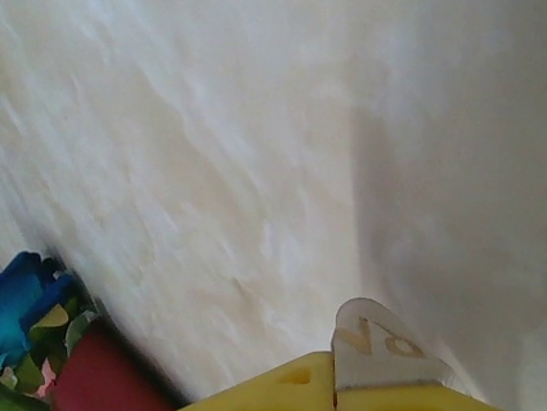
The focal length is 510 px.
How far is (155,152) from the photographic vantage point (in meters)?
0.145

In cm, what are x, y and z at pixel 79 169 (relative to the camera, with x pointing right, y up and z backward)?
(-7.2, 1.4, -19.6)

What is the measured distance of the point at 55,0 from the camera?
0.455 ft

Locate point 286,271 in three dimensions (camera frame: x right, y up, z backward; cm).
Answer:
(0.4, -1.7, -13.0)

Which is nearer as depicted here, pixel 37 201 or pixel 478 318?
pixel 478 318

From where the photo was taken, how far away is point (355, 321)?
0.299ft

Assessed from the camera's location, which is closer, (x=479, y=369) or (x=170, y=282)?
(x=479, y=369)

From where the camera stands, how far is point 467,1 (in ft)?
0.200

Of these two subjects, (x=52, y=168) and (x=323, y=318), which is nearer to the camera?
(x=323, y=318)

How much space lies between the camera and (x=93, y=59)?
141mm

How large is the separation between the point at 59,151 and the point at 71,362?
4.89 inches

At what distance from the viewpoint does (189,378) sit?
245 millimetres

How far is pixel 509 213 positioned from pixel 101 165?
0.466 feet

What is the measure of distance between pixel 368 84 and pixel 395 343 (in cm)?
4.4

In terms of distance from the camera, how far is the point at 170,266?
0.184 m

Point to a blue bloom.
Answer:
[0,308]

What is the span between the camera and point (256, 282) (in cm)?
14.5
